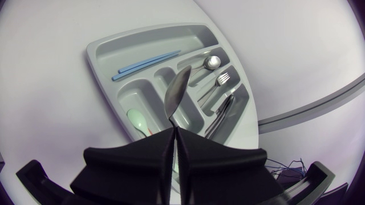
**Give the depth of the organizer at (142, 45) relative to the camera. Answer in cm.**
25.3 centimetres

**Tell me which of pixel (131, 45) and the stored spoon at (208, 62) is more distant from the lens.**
the stored spoon at (208, 62)

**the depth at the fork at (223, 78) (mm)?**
381 millimetres

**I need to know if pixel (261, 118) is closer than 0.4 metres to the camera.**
nope

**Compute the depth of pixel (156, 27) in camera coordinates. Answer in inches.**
9.2 inches

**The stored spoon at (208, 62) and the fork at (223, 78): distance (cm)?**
7.3 centimetres

